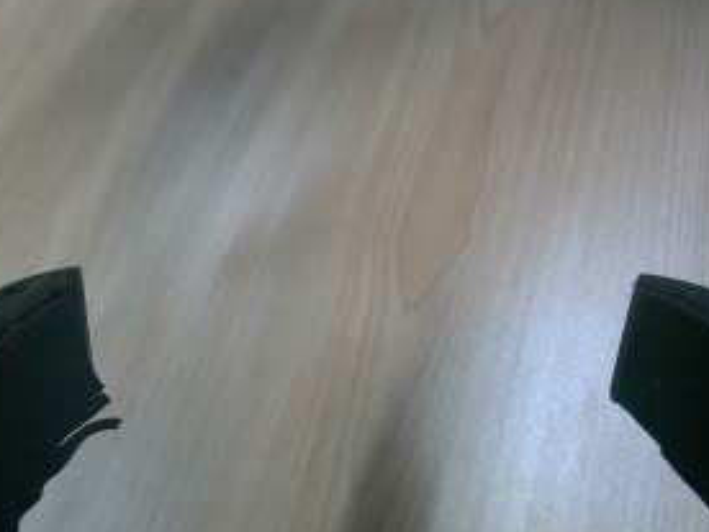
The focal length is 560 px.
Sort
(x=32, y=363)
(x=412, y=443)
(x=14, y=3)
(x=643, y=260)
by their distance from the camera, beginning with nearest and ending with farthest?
(x=32, y=363)
(x=412, y=443)
(x=643, y=260)
(x=14, y=3)

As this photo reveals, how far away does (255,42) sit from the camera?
0.232 metres

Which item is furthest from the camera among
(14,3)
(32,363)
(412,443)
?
(14,3)

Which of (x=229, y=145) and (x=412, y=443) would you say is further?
(x=229, y=145)

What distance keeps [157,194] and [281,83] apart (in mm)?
67

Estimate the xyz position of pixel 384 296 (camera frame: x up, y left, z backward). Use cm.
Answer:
(-1.0, -0.9, -18.5)

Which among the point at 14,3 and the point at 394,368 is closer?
the point at 394,368

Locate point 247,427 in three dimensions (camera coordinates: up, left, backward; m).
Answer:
(-0.049, 0.032, -0.165)

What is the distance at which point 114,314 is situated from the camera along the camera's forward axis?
0.178 meters

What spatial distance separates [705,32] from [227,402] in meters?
0.236

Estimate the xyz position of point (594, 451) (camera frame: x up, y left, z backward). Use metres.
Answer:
(-0.054, -0.069, -0.168)

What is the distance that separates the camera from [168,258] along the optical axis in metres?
0.188

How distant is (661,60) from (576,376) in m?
0.138

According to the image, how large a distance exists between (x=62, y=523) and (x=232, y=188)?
0.120m

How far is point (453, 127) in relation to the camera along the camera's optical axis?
21.6 centimetres

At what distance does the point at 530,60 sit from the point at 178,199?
14.9cm

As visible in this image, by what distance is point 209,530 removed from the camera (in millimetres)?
153

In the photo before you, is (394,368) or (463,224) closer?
(394,368)

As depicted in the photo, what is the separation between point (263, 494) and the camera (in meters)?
0.158

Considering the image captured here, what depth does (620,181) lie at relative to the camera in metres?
0.208

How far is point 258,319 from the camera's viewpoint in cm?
18.0

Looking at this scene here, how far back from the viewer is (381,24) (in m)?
0.237

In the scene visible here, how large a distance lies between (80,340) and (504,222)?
6.08 inches
